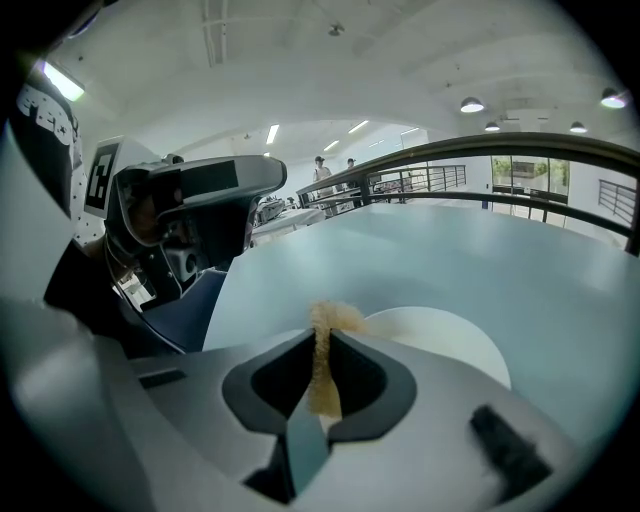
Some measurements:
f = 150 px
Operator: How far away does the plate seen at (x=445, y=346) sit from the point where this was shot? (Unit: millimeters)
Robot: Roughly 97 millimeters.
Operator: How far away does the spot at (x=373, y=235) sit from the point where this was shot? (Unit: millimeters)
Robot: Roughly 419 millimeters.
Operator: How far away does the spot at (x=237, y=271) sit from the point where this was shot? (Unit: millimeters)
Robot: Roughly 436 millimeters.
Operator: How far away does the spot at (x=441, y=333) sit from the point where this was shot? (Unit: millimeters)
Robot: Roughly 109 millimeters.
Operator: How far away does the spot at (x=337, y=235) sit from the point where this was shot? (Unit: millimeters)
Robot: Roughly 499 millimeters.
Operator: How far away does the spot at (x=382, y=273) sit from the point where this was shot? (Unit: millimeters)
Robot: Roughly 251 millimeters.
